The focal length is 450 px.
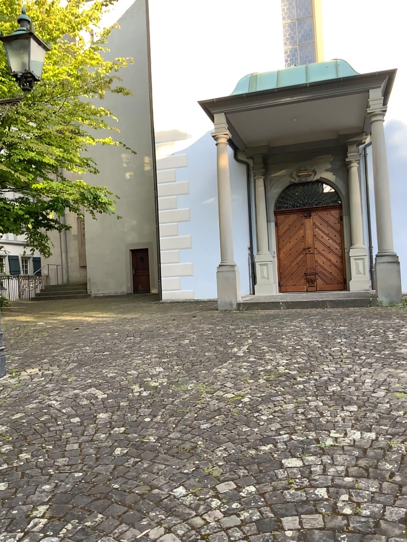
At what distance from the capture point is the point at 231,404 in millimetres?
3467

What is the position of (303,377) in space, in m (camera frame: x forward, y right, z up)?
(3.96, 0.88, -0.98)

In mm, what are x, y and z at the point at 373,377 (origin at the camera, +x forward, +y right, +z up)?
(3762, 1421, -933)

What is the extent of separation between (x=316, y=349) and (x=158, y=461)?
2627 mm

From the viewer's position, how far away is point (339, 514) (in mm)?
1992

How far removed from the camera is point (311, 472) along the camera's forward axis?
7.71 ft

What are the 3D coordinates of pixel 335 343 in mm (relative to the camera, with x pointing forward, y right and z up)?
(4961, 1454, -857)

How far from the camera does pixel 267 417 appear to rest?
314 cm

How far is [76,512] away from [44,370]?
3.04m

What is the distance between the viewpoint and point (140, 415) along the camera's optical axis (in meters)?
3.39

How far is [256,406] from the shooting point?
11.1ft

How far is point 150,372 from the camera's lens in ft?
14.9

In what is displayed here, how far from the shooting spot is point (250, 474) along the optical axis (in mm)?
2385

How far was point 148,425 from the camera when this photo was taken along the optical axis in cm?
318

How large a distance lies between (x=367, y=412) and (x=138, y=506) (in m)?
1.68
